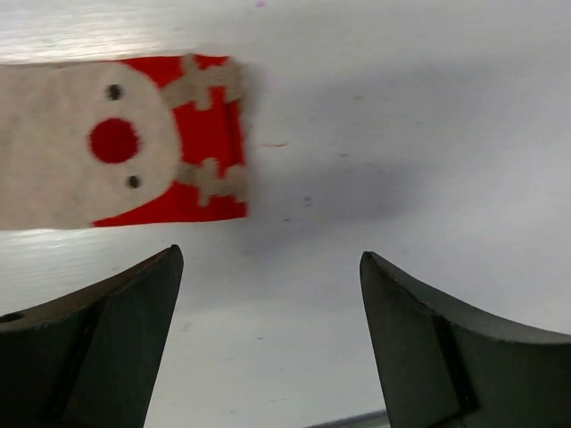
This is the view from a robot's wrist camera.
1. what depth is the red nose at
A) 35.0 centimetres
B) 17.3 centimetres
B) 17.3 centimetres
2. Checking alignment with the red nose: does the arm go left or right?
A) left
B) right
A) left
